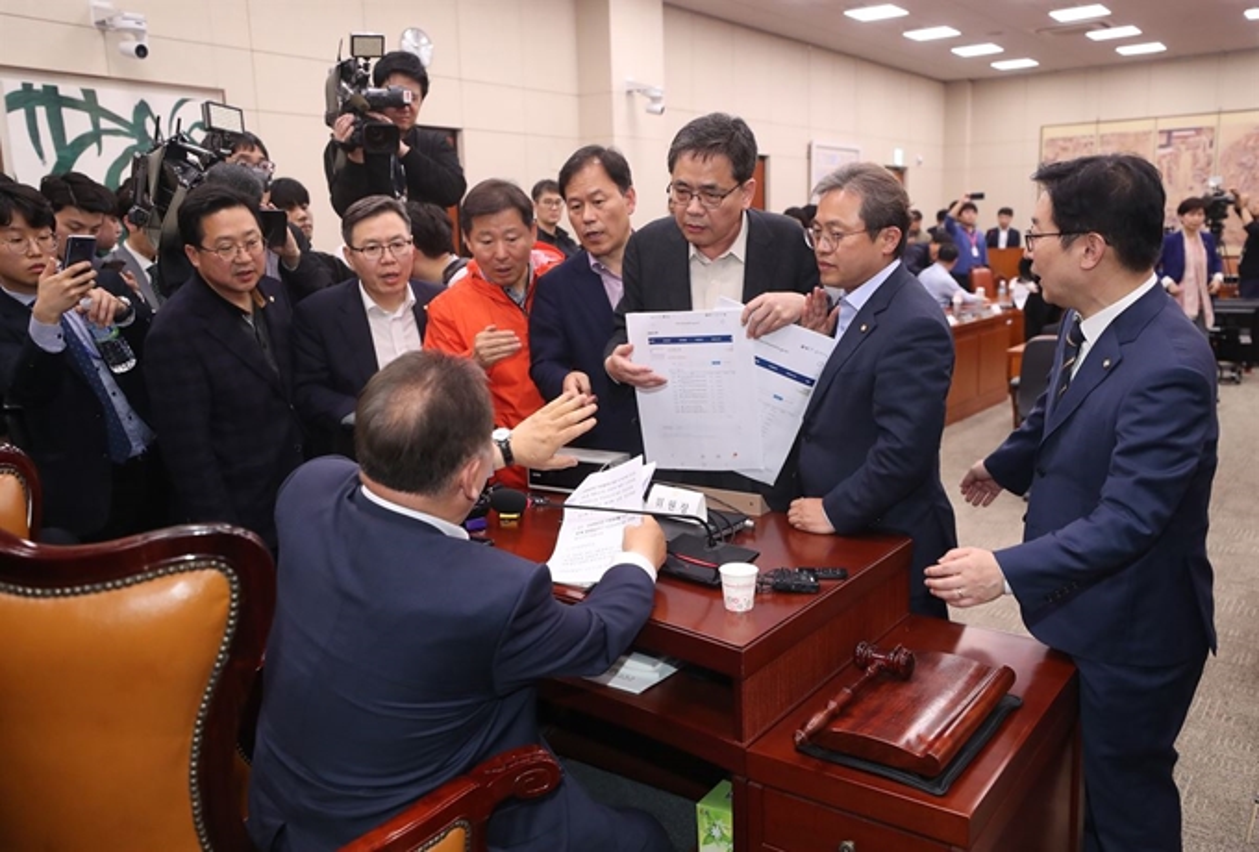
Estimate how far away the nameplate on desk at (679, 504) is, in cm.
175.2
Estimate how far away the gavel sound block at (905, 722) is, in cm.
142.3
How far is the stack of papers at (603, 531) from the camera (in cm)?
176.4
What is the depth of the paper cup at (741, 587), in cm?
145.7
